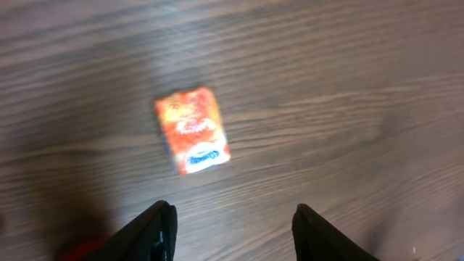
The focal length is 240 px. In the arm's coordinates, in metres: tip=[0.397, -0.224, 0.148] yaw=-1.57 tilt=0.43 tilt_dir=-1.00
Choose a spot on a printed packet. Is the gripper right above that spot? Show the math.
Printed packet: at (187, 111)
Spot straight below the gripper: (180, 139)
Gap right in the image ≈ 0.006 m
Gap up in the image ≈ 0.024 m
Image right, in the arm's axes = (cos(yaw), sin(yaw)) = (cos(-1.57), sin(-1.57)) = (0.001, -1.000)
Image up, in the arm's axes = (-sin(yaw), cos(yaw)) = (1.000, 0.001)
Move = gap right × image right + gap up × image up = 0.006 × (0.001, -1.000) + 0.024 × (1.000, 0.001) = (0.024, -0.006) m
Target = tip + move = (0.397, -0.224) + (0.024, -0.006) = (0.421, -0.230) m
Distance to move = √(0.024² + (-0.006)²) = 0.025 m
Lined up (within 0.02 m)? 0.025 ≥ 0.02, so no
